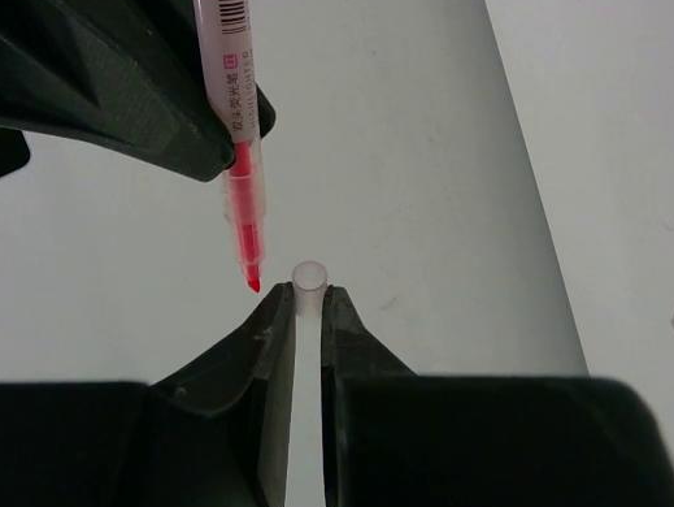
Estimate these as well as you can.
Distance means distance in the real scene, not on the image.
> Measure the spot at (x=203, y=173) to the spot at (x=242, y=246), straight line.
roughly 0.021 meters
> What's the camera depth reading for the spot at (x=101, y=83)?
roughly 0.104 meters
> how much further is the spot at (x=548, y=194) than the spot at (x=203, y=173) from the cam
roughly 0.436 meters
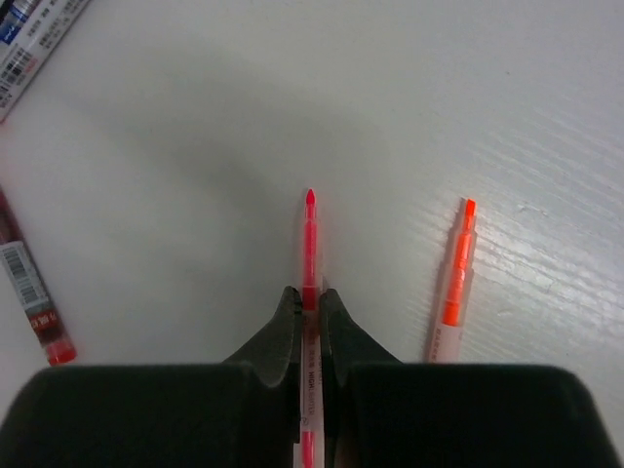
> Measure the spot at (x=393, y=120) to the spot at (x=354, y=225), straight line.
roughly 0.042 meters
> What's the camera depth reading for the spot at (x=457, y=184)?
roughly 0.140 meters
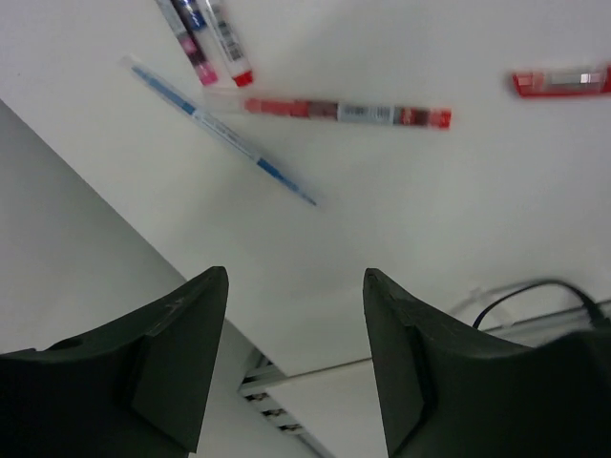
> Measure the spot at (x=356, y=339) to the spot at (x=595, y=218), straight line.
roughly 0.187 meters
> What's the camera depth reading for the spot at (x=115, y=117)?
roughly 0.250 meters
